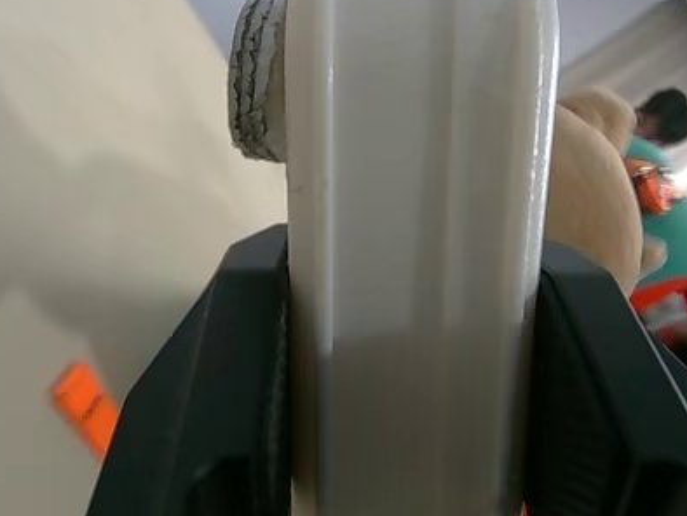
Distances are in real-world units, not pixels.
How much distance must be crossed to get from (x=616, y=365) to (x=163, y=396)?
40mm

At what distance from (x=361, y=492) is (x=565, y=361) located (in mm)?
27

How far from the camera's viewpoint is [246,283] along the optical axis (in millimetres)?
74

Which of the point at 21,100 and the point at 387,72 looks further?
the point at 21,100

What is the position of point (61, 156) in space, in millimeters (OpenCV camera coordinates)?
(-133, -48, 321)

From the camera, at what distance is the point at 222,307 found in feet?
0.23

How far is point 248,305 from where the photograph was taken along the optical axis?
7.0 cm

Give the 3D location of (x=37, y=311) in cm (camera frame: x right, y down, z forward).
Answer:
(-11.3, 2.0, 25.5)

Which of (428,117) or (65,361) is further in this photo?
(65,361)

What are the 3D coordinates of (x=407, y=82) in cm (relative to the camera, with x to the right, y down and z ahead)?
(0.6, -1.8, 6.8)

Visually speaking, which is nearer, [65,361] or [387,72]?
[387,72]

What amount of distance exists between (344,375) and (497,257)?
0.02 m

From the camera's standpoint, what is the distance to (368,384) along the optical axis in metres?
0.07

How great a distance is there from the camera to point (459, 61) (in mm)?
68

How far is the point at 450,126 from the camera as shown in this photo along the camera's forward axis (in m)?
0.07

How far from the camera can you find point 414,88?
0.07 meters

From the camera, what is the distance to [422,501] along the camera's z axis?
0.08 m

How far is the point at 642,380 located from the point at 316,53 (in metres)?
0.04

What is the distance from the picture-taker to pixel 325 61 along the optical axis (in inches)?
2.69

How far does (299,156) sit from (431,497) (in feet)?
0.13
